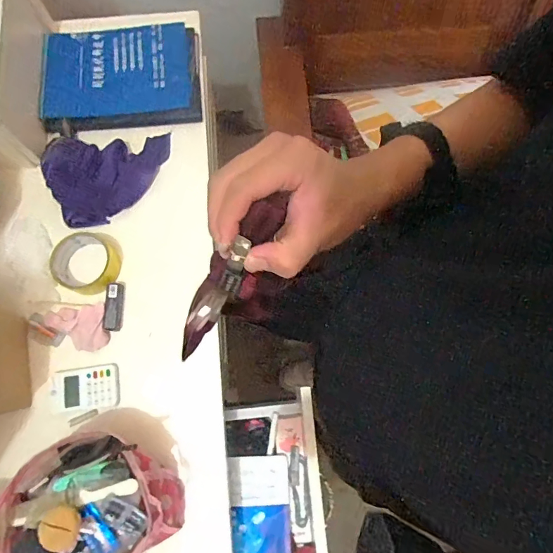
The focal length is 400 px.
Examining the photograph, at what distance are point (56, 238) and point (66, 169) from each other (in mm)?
109

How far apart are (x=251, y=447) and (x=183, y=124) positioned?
1.709 feet

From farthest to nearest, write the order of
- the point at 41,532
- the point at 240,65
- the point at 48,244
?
the point at 240,65
the point at 48,244
the point at 41,532

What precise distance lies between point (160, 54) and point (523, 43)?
1.779ft

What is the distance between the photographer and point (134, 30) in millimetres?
656

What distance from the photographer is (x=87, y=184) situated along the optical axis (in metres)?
0.600

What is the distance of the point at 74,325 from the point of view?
57.0cm

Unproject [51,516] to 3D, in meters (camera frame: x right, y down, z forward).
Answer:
(-0.239, 0.255, 0.428)

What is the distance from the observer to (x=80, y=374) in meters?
0.551

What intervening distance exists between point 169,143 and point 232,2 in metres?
0.549

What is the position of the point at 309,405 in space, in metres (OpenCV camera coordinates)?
(0.050, 0.194, 0.607)

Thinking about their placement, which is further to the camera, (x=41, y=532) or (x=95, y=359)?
(x=95, y=359)

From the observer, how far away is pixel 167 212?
64.7 cm

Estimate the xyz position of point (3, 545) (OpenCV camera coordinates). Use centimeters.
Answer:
(-28.9, 28.6, 42.8)

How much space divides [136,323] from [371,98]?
1.901ft

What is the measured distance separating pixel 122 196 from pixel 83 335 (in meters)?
0.216

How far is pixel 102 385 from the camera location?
54.7 cm

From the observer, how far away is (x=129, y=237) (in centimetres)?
61.8

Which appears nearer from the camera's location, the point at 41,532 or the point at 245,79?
the point at 41,532

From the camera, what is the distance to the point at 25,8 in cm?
62.1

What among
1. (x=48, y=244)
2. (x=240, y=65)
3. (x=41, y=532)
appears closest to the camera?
(x=41, y=532)

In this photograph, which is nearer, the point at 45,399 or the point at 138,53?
the point at 45,399

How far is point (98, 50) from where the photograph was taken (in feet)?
2.141
